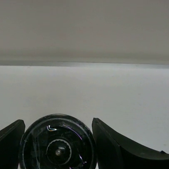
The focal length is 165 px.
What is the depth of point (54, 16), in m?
0.377
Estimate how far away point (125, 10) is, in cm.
34.9
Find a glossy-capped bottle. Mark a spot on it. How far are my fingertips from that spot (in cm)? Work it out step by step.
Where the fingertips would meet: at (58, 122), depth ≈ 14.9 cm
Glossy-capped bottle: at (56, 156), depth ≈ 12.7 cm
Forward = object depth − fingertip depth = 12.7 − 14.9 = -2.2 cm
Right of the fingertips ≈ 0.0 cm
Down from the fingertips ≈ 2.3 cm
Straight-line distance = √(forward² + right² + down²) = √((-2.2)² + 0.0² + 2.3²) = 3.2 cm
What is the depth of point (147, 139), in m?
0.379
